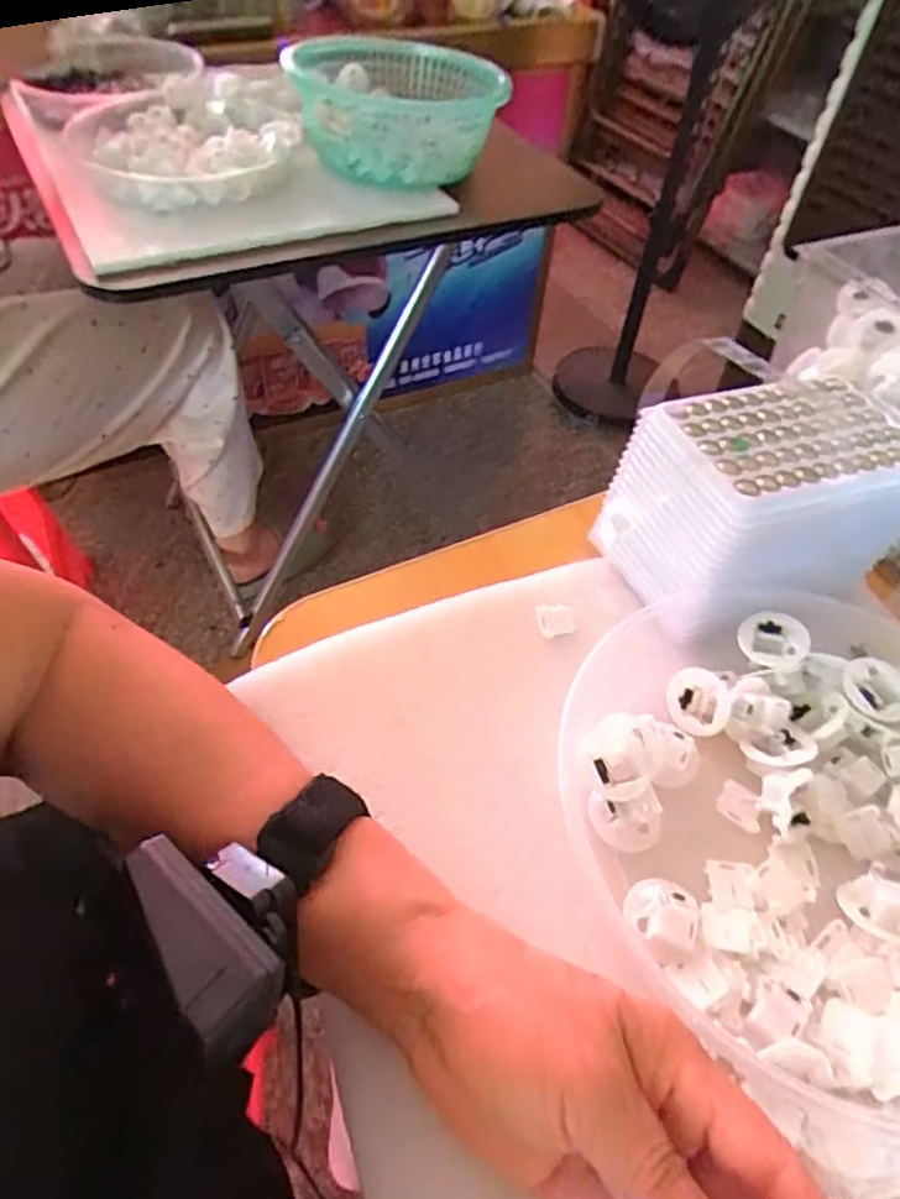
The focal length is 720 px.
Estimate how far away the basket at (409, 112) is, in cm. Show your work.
Edges: (279, 63), (512, 90)
Actual span ≈ 27.1 cm
Apparent span = sqrt((512 - 279)^2 + (90 - 63)^2) = 235 px
Depth = focal length * actual span / apparent span = 720 * 27.1 / 235 = 83.0 cm
